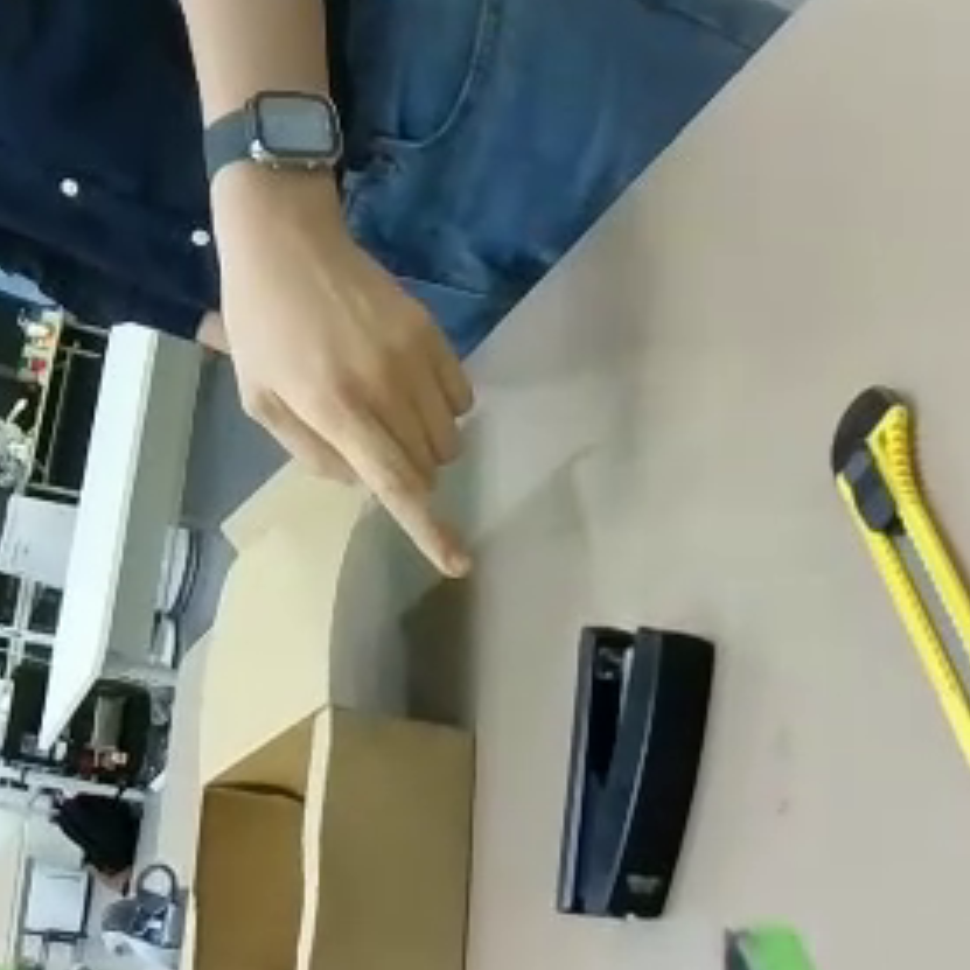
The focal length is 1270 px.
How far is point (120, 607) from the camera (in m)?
2.083
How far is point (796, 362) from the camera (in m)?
0.461
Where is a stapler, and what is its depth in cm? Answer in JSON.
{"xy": [639, 768], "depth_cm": 46.9}
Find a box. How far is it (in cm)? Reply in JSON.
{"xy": [344, 880], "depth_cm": 61.3}
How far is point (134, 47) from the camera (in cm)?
71.1
